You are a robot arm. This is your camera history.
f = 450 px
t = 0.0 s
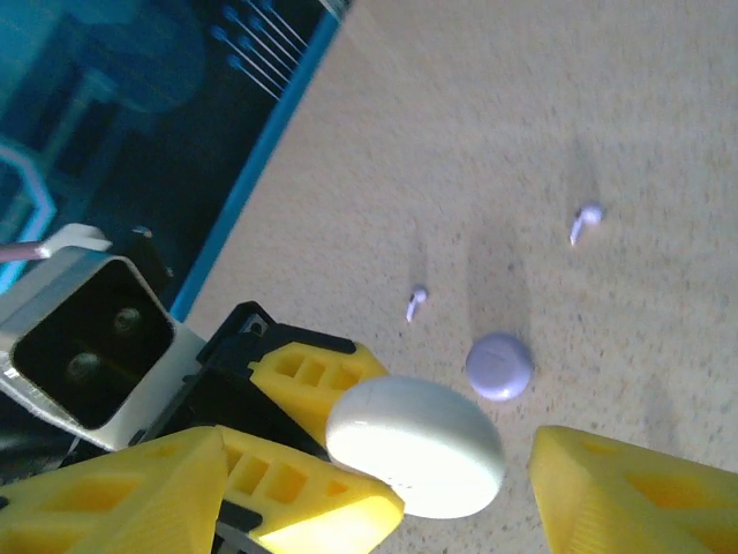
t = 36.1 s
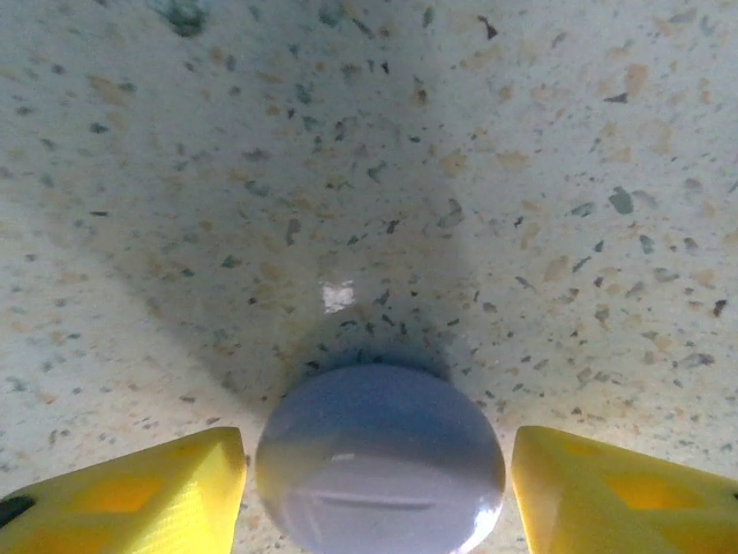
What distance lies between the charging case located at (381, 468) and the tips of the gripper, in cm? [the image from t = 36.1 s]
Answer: 1.7 cm
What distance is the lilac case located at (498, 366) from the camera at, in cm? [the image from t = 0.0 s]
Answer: 32.6 cm
